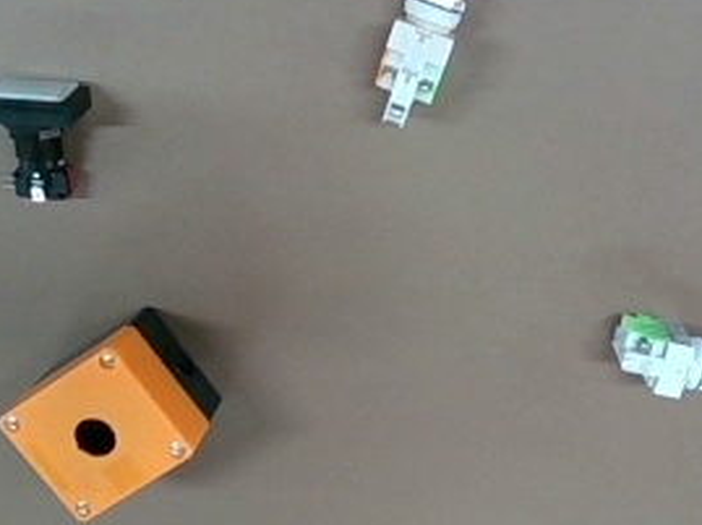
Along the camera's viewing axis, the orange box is 0.51m out.
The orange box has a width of 0.10m.
